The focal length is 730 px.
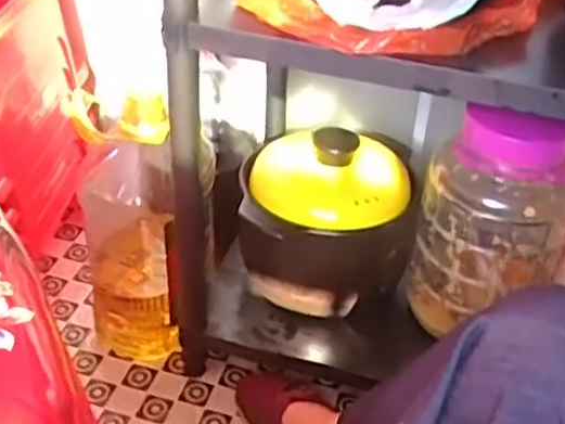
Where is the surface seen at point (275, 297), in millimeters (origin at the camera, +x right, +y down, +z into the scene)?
(-7, 103, 882)

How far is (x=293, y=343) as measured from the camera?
87.7 cm

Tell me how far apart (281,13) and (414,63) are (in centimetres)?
11.7

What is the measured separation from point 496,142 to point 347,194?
0.574 ft

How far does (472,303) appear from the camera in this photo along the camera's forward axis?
0.81 m

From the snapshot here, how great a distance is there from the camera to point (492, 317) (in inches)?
17.38

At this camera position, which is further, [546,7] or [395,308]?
[395,308]

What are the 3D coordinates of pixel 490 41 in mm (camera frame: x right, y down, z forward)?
(181, -148, 630)

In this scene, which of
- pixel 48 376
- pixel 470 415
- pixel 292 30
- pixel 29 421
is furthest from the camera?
pixel 292 30

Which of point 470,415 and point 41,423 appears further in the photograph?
point 470,415

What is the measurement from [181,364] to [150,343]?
0.05 m

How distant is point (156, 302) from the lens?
909 millimetres

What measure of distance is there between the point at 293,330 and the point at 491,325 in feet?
1.54

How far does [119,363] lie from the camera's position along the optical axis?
94.3cm

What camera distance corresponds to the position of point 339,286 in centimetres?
90.1

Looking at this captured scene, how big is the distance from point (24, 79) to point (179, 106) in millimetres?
405

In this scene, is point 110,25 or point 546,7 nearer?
point 546,7

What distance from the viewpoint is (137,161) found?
37.59 inches

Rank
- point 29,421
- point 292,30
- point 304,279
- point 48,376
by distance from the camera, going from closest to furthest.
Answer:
1. point 29,421
2. point 48,376
3. point 292,30
4. point 304,279

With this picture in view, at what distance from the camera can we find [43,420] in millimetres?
274

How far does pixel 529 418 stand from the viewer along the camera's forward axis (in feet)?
1.29

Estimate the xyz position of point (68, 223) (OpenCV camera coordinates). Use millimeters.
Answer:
(-328, 19, 1153)

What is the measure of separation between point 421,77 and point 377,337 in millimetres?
409
